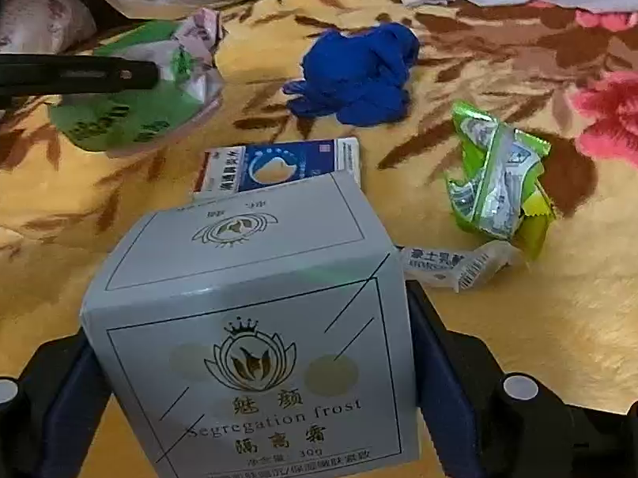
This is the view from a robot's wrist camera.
- Is the green snack wrapper's pixel x-coordinate less than half the image width?
= no
- Suppose the image is cut down the middle and the two halves trade places. Would the small white sachet at (461, 262) then sit in the left-hand half?
= yes
- If someone accidentally deleted half the image and the green snack wrapper survived, which half went, right or left?
= left
- With two side-by-side cameras at this spot, which would have the smaller pixel offset between views: the blue glove or the small white sachet at (461, 262)?
= the blue glove
- If the robot visits the small white sachet at (461, 262) first and then the blue glove, which way does it travel between them, left or right?
= left
